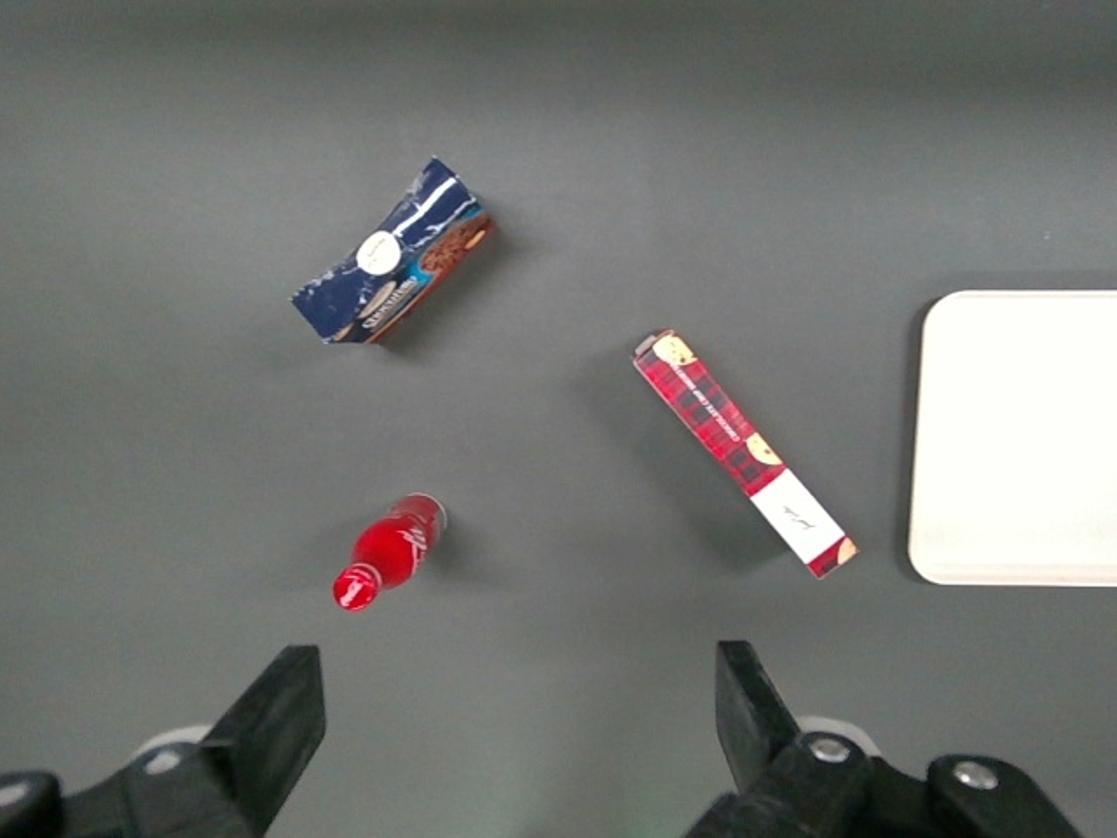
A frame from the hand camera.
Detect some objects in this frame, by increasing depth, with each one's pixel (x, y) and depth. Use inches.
1. red bottle: [386, 556], 19.8 in
2. red plaid cookie box: [664, 358], 20.5 in
3. white tray: [1014, 482], 24.0 in

